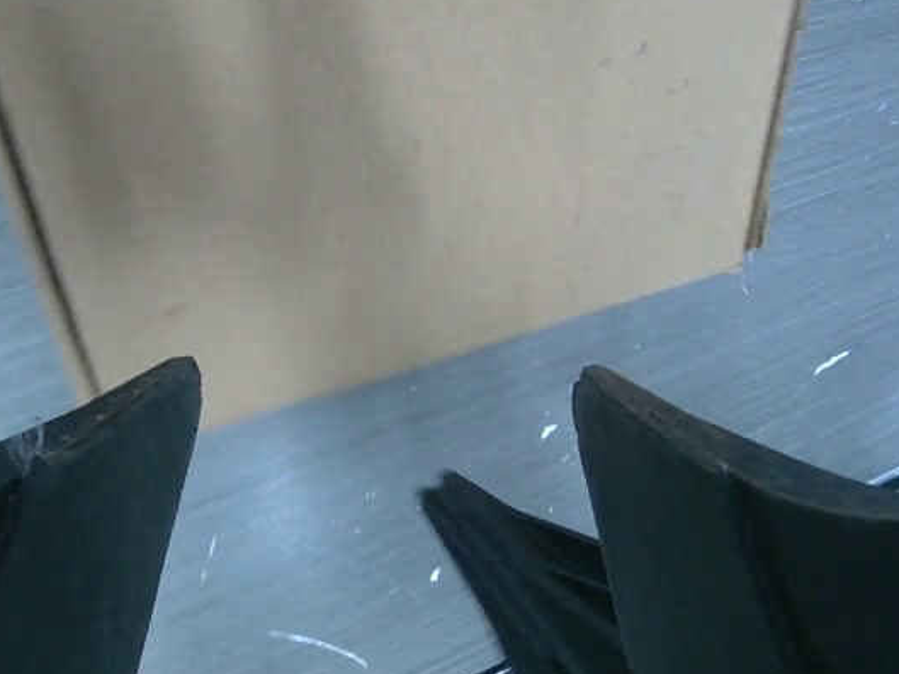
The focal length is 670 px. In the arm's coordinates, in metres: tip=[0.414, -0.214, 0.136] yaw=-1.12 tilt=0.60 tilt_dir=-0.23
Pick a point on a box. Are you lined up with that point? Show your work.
Box: pixel (327, 136)
Where the gripper would land if lowered straight down: (305, 273)
Error right in the image: about 0.007 m
Error up in the image: about 0.040 m
Image right, in the arm's axes = (cos(yaw), sin(yaw)) = (cos(-1.12), sin(-1.12)) = (0.436, -0.900)
Image up, in the arm's axes = (-sin(yaw), cos(yaw)) = (0.900, 0.436)
Move = error right * image right + error up * image up = 0.007 * (0.436, -0.900) + 0.040 * (0.900, 0.436) = (0.039, 0.011) m
Goal = tip + move = (0.414, -0.214) + (0.039, 0.011) = (0.453, -0.203) m
Length of the move = sqrt(0.039^2 + 0.011^2) = 0.041 m
Lined up (within 0.02 m)? 0.041 >= 0.02, so no
